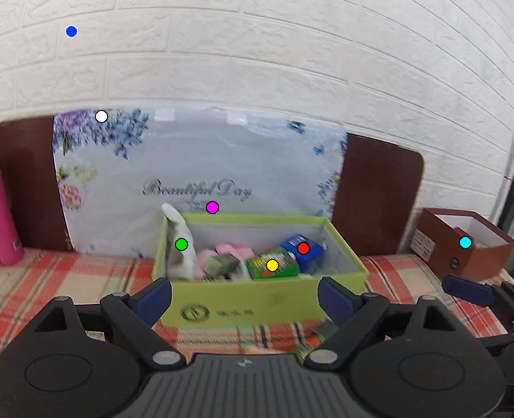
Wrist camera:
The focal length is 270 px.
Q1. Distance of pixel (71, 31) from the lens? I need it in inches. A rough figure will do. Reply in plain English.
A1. The estimated depth of pixel (71, 31) from the camera is 11 in.

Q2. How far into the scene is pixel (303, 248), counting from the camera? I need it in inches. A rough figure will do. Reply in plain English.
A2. The distance from the camera to pixel (303, 248) comes out to 17 in.

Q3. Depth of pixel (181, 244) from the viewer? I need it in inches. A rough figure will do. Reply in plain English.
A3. The distance between the lens and pixel (181, 244) is 14 in.

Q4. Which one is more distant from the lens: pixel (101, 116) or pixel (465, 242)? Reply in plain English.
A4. Seen from the camera, of pixel (101, 116) and pixel (465, 242) the further one is pixel (465, 242).

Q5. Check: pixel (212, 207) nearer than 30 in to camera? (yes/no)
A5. Yes.

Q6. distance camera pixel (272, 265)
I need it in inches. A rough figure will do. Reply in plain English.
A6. Judging by eye, pixel (272, 265) is 14 in from the camera.

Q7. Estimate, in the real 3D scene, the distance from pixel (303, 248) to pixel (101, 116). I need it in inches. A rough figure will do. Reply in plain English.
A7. The distance separating pixel (303, 248) and pixel (101, 116) is roughly 15 in.

